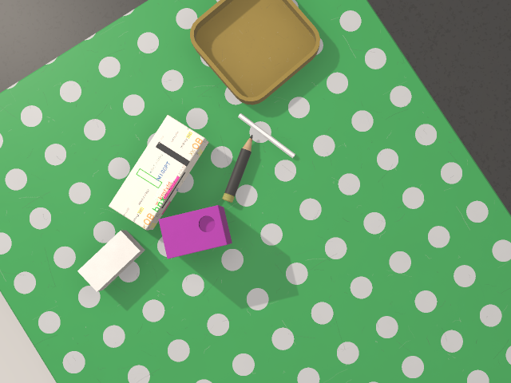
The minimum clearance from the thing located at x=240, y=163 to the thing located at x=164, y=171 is 4.0cm.
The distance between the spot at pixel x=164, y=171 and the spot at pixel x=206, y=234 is 9.4cm.
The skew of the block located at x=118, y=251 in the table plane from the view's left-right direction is 44°.
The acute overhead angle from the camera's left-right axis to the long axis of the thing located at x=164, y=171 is 58°.
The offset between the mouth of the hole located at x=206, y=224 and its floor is 0.6cm.
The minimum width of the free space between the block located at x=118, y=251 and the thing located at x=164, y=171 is 1.7cm.
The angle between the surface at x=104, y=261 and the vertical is 90°.
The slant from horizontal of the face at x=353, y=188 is 0°.
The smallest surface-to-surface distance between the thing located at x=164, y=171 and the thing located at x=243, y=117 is 4.7cm.
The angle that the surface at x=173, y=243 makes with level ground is 0°.
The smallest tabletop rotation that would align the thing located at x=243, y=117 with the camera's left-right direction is 37°.
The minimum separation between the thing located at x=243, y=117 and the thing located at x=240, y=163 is 0.8cm.
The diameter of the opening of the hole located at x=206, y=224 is 1.8cm.
